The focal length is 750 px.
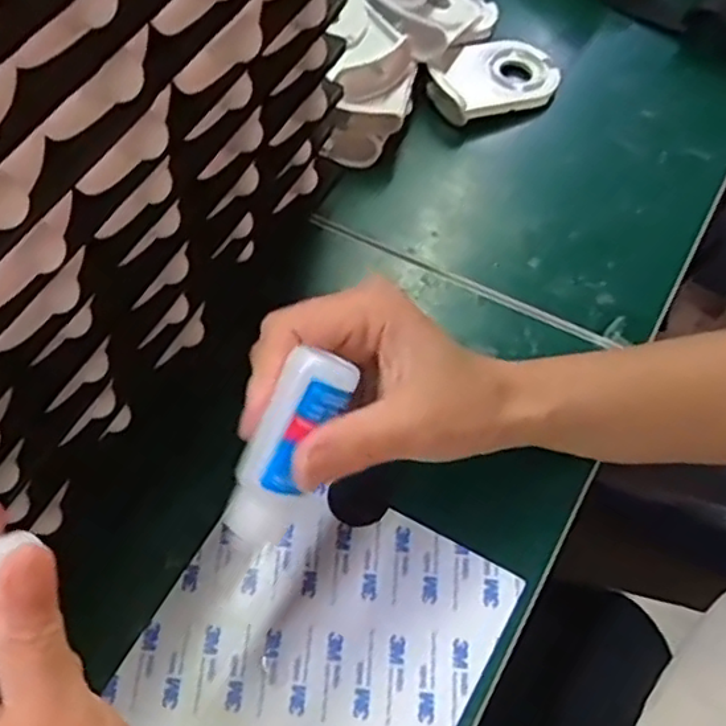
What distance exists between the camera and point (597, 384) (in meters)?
0.340

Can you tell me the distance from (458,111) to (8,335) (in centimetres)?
32.0

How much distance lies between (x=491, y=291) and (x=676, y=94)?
0.200 metres

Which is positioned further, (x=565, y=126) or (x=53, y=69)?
(x=565, y=126)

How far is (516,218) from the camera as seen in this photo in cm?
46.7

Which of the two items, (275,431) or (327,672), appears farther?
(327,672)

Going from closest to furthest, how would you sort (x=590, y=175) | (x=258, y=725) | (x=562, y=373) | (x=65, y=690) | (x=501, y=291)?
(x=65, y=690) → (x=258, y=725) → (x=562, y=373) → (x=501, y=291) → (x=590, y=175)

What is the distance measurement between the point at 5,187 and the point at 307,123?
0.210 meters

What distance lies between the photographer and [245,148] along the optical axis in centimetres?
35.0

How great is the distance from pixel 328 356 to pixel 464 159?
0.841 ft

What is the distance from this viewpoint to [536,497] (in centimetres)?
36.6

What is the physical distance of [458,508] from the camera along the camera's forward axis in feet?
1.174

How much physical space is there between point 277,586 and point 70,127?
20.7cm

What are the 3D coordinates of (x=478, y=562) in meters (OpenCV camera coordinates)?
(0.052, 0.092, 0.346)

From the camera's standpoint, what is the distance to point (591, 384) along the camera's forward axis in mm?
339

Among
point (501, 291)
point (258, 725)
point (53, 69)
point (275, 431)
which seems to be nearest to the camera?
point (53, 69)

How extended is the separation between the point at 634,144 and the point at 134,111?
1.155 ft

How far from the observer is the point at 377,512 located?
35.5 centimetres

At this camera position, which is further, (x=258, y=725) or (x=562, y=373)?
(x=562, y=373)

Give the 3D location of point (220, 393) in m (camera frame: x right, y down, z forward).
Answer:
(-0.078, 0.017, 0.403)

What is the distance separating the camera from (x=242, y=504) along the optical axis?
0.266 metres

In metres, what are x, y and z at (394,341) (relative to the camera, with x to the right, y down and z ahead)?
(0.011, -0.007, 0.287)

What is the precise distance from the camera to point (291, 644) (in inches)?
12.67
